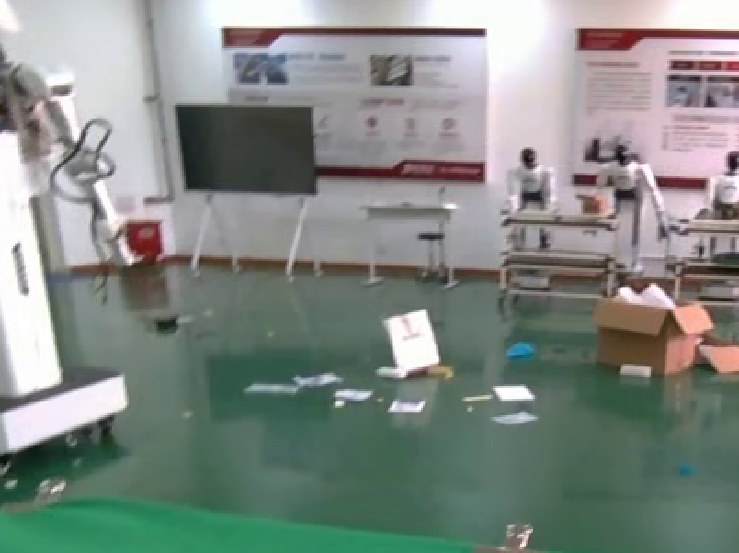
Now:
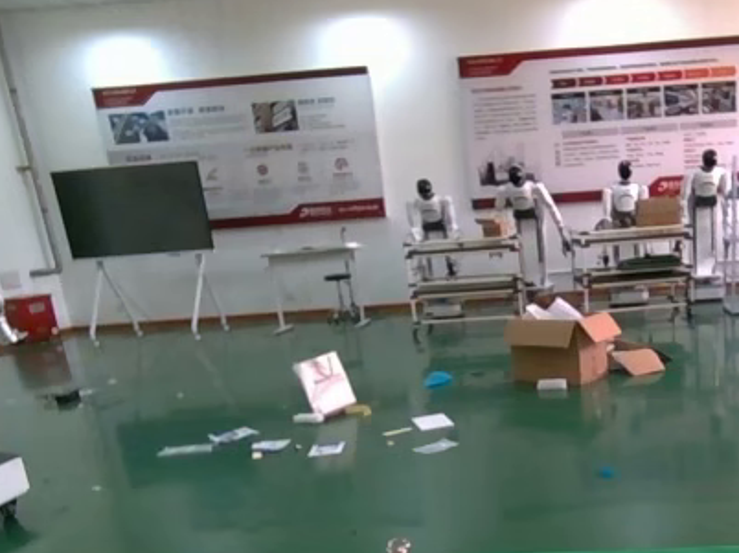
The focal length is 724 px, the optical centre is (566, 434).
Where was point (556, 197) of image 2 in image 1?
[659, 181]
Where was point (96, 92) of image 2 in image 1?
[225, 31]
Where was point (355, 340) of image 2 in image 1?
[441, 301]
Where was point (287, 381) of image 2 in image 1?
[372, 333]
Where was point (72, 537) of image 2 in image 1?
[159, 459]
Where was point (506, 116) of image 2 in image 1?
[619, 93]
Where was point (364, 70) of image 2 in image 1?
[483, 33]
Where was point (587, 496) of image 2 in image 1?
[661, 490]
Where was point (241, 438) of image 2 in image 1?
[325, 384]
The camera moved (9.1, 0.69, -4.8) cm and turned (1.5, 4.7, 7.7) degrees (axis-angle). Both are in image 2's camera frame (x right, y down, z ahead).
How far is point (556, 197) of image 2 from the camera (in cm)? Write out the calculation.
Match in image 1: (659, 181)
Lens distortion: small
With the camera's turn undone = (659, 181) rotated by (-1.5, -4.7, -7.7) degrees = (566, 197)
Parallax in x = 566 - 556 = 10 px
Pixels from centre = 566 - 566 = 0 px
Depth = (focal length * move right - pixels from centre * move ahead) / parallax = (724 * 9.1 - 0 * (-4.8)) / 10 = (6588.4 - 0) / 10 = 6588.4 / 10 = 658.8 cm
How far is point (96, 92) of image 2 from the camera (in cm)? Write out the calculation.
Match in image 1: (225, 31)
Lens distortion: too large to triangulate
Depth by eye ~ 601.8 cm
